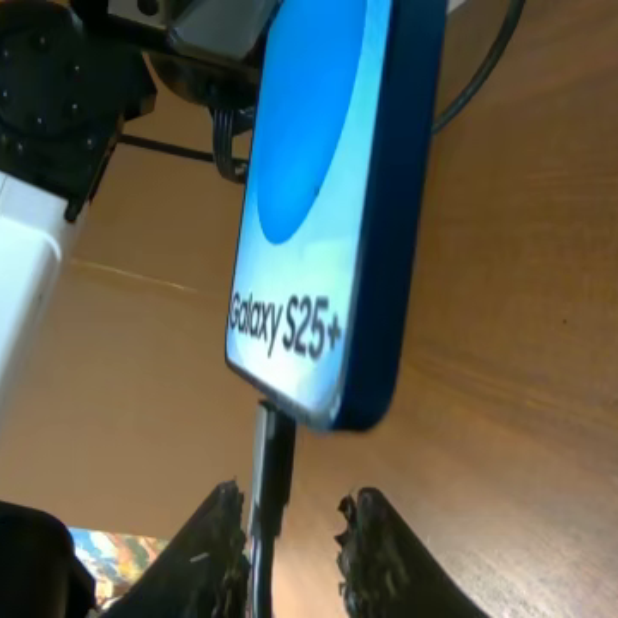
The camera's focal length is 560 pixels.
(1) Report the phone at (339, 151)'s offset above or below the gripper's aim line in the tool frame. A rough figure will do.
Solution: 6 cm up
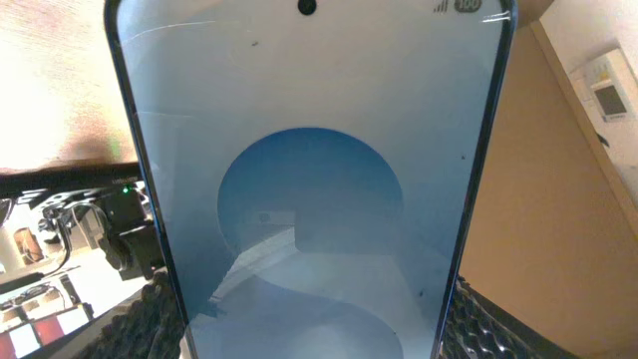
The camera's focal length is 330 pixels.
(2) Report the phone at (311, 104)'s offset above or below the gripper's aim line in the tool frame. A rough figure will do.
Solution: 6 cm up
